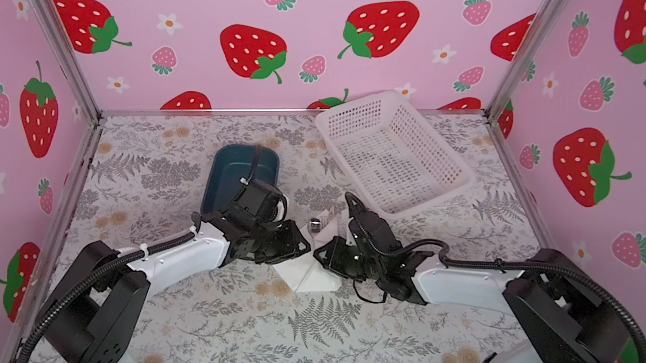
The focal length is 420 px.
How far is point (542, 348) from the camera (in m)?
0.48
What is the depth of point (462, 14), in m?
1.05
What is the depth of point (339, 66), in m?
1.16
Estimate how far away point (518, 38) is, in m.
1.10
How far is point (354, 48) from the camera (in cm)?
112.4
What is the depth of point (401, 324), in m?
0.86
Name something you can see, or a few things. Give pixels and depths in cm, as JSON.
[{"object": "white perforated plastic basket", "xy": [396, 163], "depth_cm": 112.3}]
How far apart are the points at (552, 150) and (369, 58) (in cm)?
50.3
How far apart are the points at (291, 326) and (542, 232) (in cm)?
68.0
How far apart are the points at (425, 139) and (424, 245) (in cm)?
42.7
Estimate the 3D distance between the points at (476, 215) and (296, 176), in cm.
45.1
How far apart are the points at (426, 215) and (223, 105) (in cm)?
65.4
